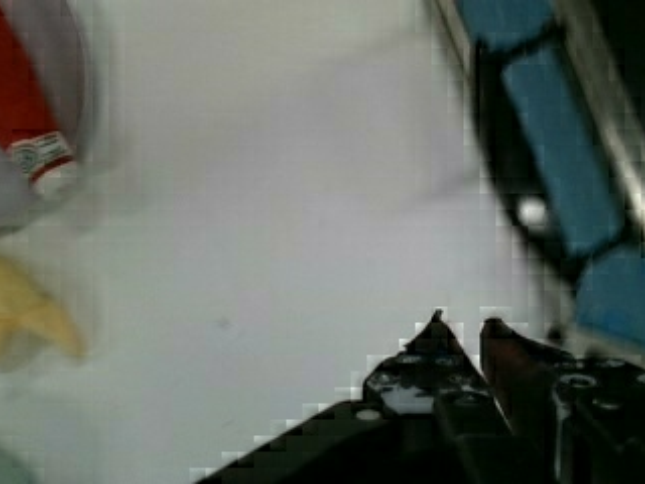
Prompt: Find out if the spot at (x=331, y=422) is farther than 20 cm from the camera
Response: no

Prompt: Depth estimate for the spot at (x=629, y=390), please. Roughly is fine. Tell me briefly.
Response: Around 12 cm.

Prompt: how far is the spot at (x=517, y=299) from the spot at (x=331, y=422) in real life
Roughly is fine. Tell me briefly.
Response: Looks like 41 cm.

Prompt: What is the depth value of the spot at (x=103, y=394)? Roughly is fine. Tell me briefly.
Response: Maybe 51 cm.

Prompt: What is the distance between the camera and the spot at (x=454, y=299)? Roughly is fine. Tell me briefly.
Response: Depth: 49 cm.

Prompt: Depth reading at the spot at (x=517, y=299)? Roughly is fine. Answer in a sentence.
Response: The spot at (x=517, y=299) sits about 48 cm away.

